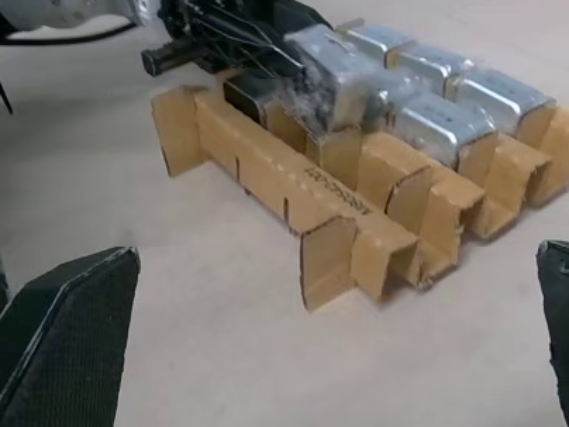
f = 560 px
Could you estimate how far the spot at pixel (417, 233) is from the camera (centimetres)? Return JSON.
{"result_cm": 25.3}
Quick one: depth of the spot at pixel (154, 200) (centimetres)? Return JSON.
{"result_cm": 31.2}
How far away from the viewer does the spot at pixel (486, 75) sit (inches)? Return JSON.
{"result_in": 11.8}
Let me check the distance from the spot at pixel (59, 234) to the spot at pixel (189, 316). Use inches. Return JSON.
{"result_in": 3.9}
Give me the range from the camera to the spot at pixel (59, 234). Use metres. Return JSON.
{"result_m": 0.297}
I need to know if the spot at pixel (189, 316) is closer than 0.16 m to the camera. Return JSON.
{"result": false}
